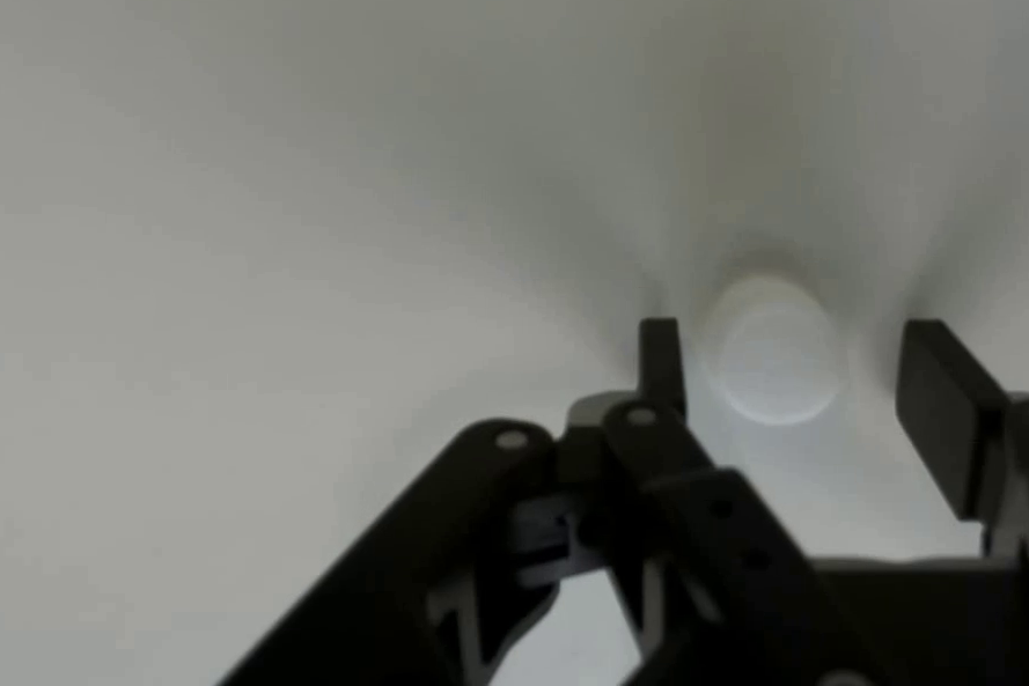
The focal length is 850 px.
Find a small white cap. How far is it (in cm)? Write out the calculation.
Pixel: (770, 343)
Edge pixels: (719, 298), (827, 406)
Apparent span = sqrt((827 - 719)^2 + (406 - 298)^2) = 153 px
Actual span: about 2.9 cm
Distance = focal length * actual span / apparent span = 850 * 2.9 / 153 = 16.1 cm
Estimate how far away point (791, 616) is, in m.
0.08
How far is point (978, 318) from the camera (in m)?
0.16
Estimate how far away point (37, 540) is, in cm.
18.6
